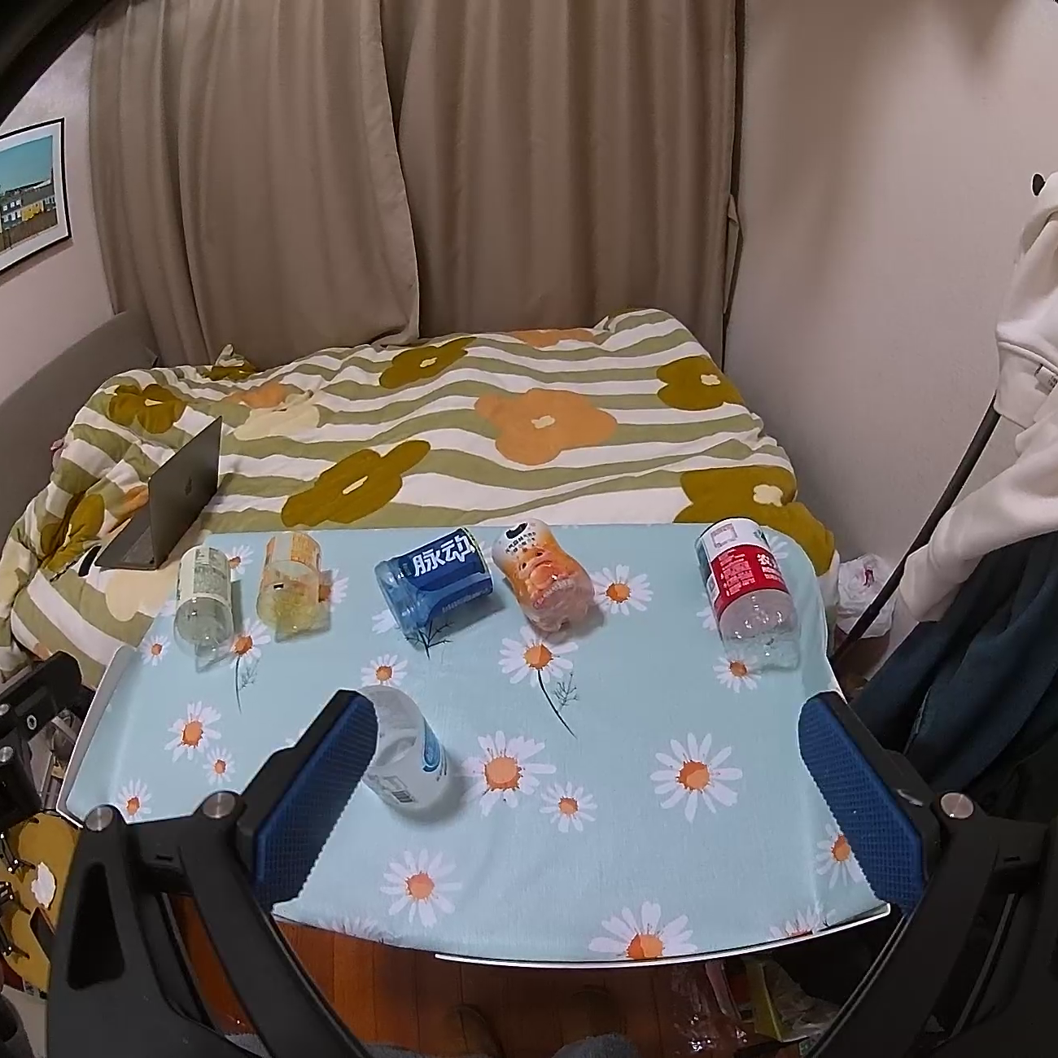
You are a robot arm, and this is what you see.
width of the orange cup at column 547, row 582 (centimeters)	5.5
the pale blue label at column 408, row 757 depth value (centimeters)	27.2
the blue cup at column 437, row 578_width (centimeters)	5.8
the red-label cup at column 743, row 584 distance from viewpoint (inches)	14.9
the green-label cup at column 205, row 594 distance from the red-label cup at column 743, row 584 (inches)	18.6
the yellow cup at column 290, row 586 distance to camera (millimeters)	374
